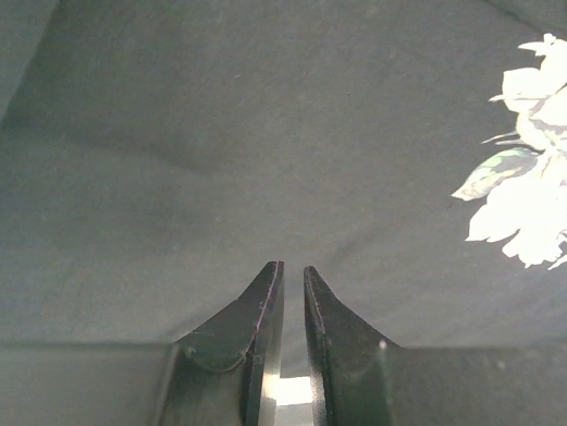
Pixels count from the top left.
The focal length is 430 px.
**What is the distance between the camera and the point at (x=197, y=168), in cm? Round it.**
17 centimeters.

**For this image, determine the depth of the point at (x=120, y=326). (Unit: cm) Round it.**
22 centimeters.

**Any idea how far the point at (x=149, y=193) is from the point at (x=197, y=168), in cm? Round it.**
2 centimeters.

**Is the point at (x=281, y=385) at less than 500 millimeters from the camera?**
Yes.

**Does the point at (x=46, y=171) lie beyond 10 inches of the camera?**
No.

